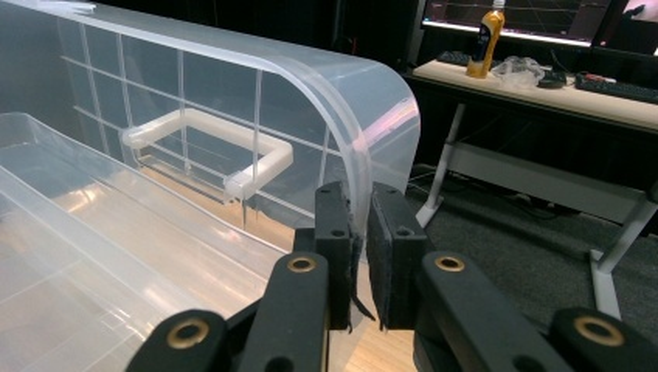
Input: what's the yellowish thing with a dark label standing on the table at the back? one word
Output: bottle
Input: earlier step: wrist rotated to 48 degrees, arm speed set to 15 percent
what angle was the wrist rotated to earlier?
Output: 48 degrees
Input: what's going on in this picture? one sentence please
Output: a black robot gripper has its jaws around the edge of a clear plastic container lid, with a desk holding a bottle and keyboards in the background.
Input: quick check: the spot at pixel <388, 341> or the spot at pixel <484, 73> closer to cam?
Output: The spot at pixel <388, 341>.
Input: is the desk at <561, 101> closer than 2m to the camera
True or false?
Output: True.
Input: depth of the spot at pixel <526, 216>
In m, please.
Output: 1.74m.
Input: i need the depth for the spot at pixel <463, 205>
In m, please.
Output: 1.78m.
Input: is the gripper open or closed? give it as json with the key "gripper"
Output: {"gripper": "closed"}
